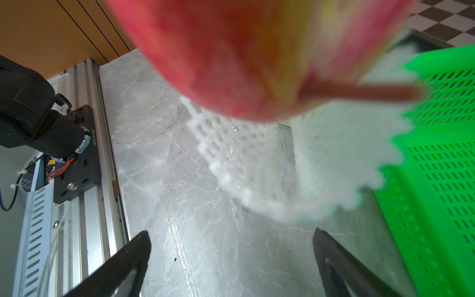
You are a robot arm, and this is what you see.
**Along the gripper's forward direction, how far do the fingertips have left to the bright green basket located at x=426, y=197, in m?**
The approach-axis offset between the TCP and the bright green basket located at x=426, y=197 is 0.018 m.

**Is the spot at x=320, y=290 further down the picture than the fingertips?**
Yes.

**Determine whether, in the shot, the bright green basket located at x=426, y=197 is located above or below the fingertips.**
The bright green basket located at x=426, y=197 appears above the fingertips in the shot.

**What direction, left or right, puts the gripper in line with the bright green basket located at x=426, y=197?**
Relative to the end effector, the bright green basket located at x=426, y=197 falls on the right.

